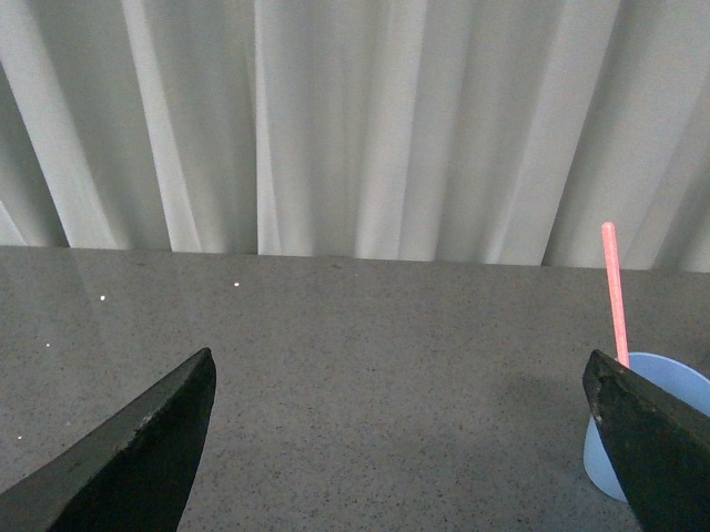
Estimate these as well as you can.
How far away from the fingertips is the blue cup @ (671, 376)?
A. 3.3 cm
B. 7.2 cm
C. 15.9 cm
D. 34.7 cm
D
